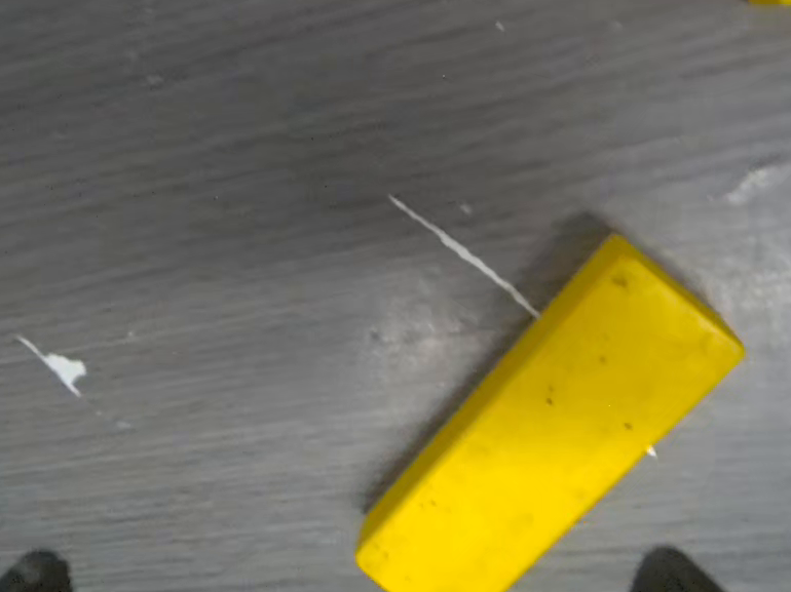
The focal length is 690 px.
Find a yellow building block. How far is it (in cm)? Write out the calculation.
Position in the image: (625, 351)
Endpoints: (477, 388), (600, 496)
Span in pixels = √((600 - 477)² + (496 - 388)²) = 164 px
Actual span ≈ 3.1 cm
Distance = focal length × actual span / span in pixels = 690 × 3.1 / 164 = 13.0 cm
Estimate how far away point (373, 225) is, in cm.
15.1
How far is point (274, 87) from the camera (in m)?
0.149
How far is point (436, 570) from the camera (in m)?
0.149
